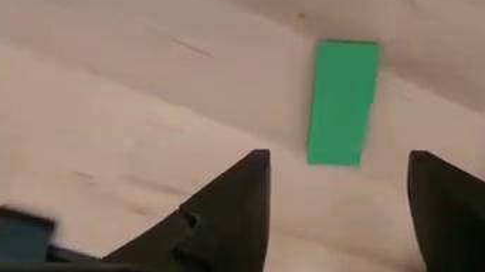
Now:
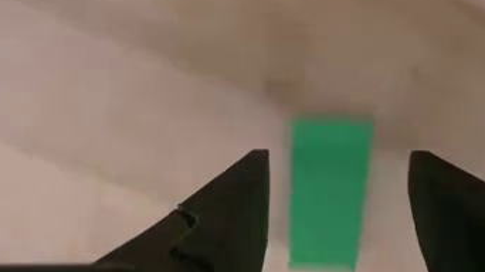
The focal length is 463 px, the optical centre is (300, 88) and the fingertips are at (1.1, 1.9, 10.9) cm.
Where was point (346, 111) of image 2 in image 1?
[360, 36]
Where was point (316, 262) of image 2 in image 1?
[328, 163]
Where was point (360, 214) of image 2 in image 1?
[367, 120]
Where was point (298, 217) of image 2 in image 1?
[316, 125]
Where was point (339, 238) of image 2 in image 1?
[347, 142]
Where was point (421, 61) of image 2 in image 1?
out of view
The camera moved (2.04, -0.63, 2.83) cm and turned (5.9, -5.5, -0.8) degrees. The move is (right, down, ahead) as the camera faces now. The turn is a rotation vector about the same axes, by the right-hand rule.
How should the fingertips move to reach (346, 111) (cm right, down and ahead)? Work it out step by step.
Same point in image 1: (360, 36)
Lens distortion: small
Without the rotation = (360, 36) rotated by (-5.9, 5.5, 0.8) degrees = (406, 85)
Parallax in x = 406 − 346 = 60 px
Pixels from centre = 406 − 300 = 106 px
Depth = (focal length × move right − pixels from centre × move ahead) / parallax = (463 × 2.04 − 106 × 2.83) / 60 = (944.52 − 299.98) / 60 = 644.54 / 60 = 10.7 cm
Right of the camera = (x − centre x) × depth / focal length = (346 − 300) × 10.7 / 463 = 1.1 cm
Down from the camera = (y − centre y) × depth / focal length = (111 − 88) × 10.7 / 463 = 0.5 cm
From the fingertips = (right, down, depth) − fingertips = (1.1, 0.5, 10.7) − (1.1, 1.9, 10.9) = (0.0, -1.4, -0.2) cm
Between the fingers? maybe
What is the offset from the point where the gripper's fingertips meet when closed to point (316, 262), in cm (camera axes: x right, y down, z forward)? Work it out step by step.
Same point in image 1: (328, 163)
Lens distortion: small
Without the rotation = (328, 163) rotated by (-5.9, 5.5, 0.8) degrees = (373, 215)
Parallax in x = 373 − 316 = 57 px
Pixels from centre = 373 − 300 = 73 px
Depth = (focal length × move right − pixels from centre × move ahead) / parallax = (463 × 2.04 − 73 × 2.83) / 57 = (944.52 − 206.59) / 57 = 737.93 / 57 = 12.9 cm
Right of the camera = (x − centre x) × depth / focal length = (316 − 300) × 12.9 / 463 = 0.4 cm
Down from the camera = (y − centre y) × depth / focal length = (262 − 88) × 12.9 / 463 = 4.8 cm
From the fingertips = (right, down, depth) − fingertips = (0.4, 4.8, 12.9) − (1.1, 1.9, 10.9) = (-0.7, 2.9, 2.0) cm
Between the fingers? no
